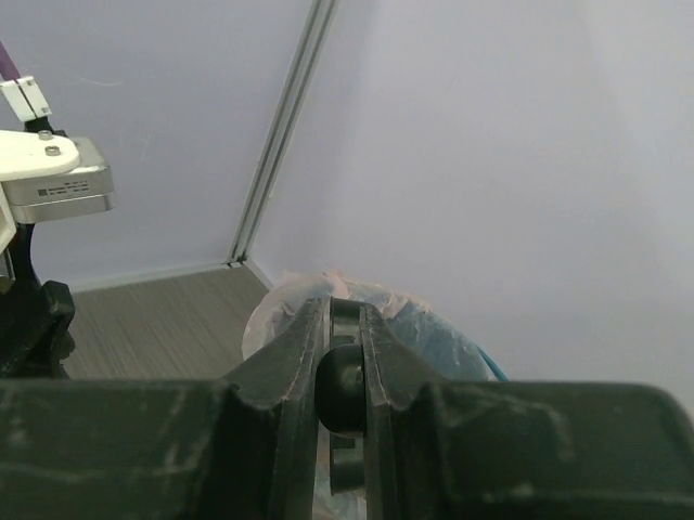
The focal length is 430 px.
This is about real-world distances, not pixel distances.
Quick check: how far is pixel (305, 186) from pixel (145, 182)? 26.5 cm
Which is farther from the spot the photo was taken from, pixel (20, 208) or pixel (285, 103)? Pixel (285, 103)
Pixel (60, 18) — depth? 47.8 cm
